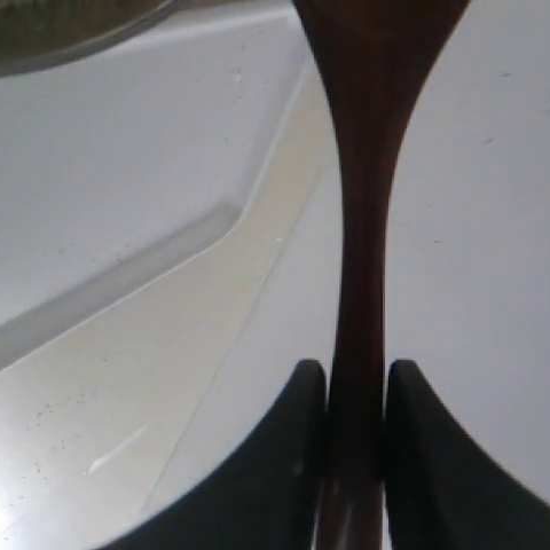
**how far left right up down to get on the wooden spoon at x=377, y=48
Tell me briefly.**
Shift it 0.004 m right and 0.070 m up.

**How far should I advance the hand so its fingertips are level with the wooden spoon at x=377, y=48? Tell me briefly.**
About 0.012 m.

